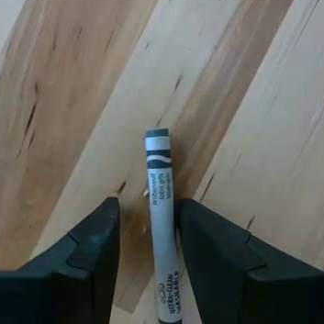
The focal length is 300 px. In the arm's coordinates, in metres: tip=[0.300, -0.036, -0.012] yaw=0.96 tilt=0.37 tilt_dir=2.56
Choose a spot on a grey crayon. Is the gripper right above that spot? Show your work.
Grey crayon: pixel (161, 204)
Spot straight below the gripper: (154, 213)
Error right in the picture ~ 0.002 m
Error up in the picture ~ 0.004 m
Picture right, in the arm's axes = (cos(yaw), sin(yaw)) = (cos(0.96), sin(0.96)) = (0.574, 0.819)
Picture up, in the arm's axes = (-sin(yaw), cos(yaw)) = (-0.819, 0.574)
Move = error right * picture right + error up * picture up = 0.002 * (0.574, 0.819) + 0.004 * (-0.819, 0.574) = (-0.002, 0.004) m
New position = tip + move = (0.300, -0.036) + (-0.002, 0.004) = (0.298, -0.032) m
Distance to move = sqrt((-0.002)**2 + 0.004**2) = 0.004 m
Lined up (within 0.02 m)? 0.004 < 0.02, so yes
